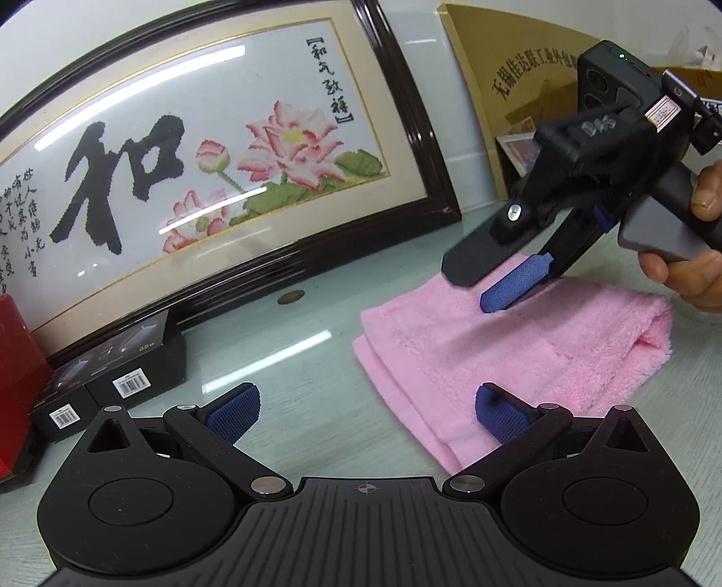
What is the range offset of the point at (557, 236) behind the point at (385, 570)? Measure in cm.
16.1 cm
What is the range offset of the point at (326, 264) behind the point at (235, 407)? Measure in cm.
31.9 cm
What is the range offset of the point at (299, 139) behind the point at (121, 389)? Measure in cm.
14.8 cm
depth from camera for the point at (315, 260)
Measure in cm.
42.3 cm
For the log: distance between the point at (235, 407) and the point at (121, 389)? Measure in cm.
23.3 cm
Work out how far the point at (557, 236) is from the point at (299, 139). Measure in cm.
33.9 cm
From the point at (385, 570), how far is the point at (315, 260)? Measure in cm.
40.3 cm
